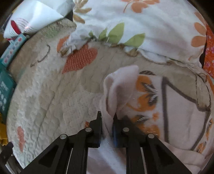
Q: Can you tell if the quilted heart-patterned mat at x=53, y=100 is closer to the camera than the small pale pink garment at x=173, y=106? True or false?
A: False
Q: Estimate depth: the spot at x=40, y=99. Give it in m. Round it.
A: Around 0.15 metres.
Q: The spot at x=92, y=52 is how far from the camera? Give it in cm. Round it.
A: Somewhere near 18 centimetres.
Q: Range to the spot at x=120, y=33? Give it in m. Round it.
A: I'd say 0.14 metres.
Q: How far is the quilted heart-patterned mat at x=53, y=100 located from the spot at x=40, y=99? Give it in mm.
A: Just about 46 millimetres.
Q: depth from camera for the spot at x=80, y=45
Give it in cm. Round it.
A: That's 19 centimetres.
